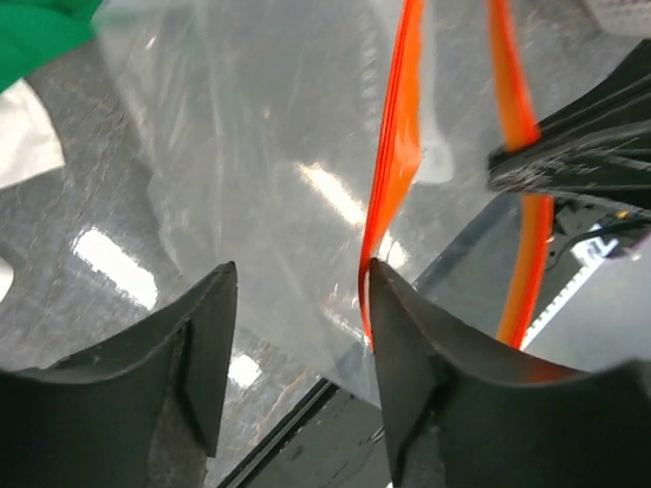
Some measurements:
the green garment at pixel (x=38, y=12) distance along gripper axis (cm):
20.3
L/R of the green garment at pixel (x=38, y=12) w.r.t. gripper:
left
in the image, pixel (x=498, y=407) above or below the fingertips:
below
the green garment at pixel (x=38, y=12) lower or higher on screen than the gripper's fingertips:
higher
